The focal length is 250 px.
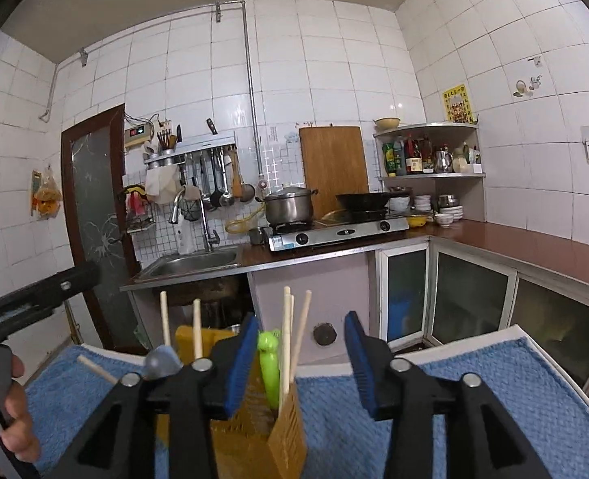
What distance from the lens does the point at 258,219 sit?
61.12 inches

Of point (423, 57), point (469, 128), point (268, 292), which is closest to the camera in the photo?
point (268, 292)

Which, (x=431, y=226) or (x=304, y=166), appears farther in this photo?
(x=304, y=166)

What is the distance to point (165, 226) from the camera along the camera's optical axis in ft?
4.882

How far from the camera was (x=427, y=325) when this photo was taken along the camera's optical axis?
122.8 centimetres

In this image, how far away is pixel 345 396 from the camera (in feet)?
0.993

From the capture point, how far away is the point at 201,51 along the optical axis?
4.339 feet

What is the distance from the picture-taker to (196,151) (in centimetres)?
136.4

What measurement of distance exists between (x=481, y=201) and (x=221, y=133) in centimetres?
174.1

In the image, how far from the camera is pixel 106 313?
1.514 m

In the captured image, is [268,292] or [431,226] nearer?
[268,292]

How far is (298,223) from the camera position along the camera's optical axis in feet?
4.142

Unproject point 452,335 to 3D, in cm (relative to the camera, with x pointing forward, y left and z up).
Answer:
(104.8, -82.8, -49.1)

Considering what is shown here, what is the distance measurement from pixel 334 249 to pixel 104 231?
1.589 m

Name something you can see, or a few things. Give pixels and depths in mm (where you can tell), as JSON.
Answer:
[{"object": "shiny steel pot", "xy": [289, 207], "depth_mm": 1205}, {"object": "yellow utensil holder", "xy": [258, 445], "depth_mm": 129}, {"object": "blue mat", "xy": [487, 417]}, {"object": "glossy green plastic handle", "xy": [269, 367], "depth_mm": 189}]

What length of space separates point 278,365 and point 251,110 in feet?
5.277

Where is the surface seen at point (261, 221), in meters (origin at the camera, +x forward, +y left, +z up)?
(1.557, 0.207, 0.114)

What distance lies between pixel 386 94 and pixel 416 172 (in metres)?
0.701
